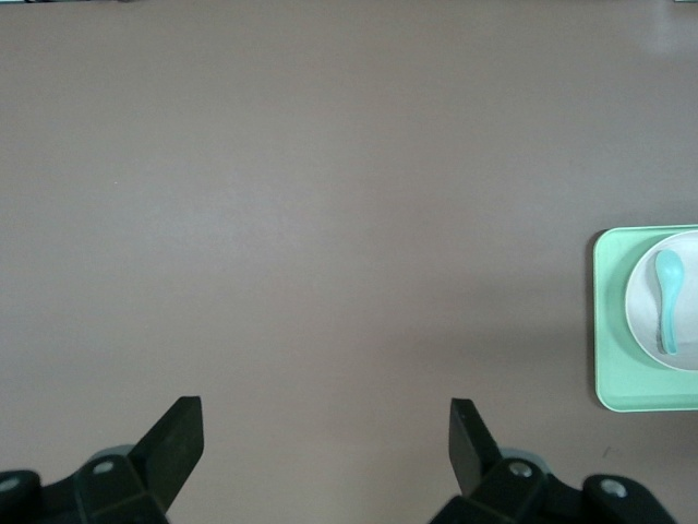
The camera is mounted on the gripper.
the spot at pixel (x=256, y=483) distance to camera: 63 centimeters.
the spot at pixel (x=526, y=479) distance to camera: 10 centimeters.
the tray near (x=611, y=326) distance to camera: 61 centimeters.
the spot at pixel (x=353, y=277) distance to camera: 62 centimeters.
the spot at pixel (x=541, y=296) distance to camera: 61 centimeters.
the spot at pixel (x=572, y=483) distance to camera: 62 centimeters.
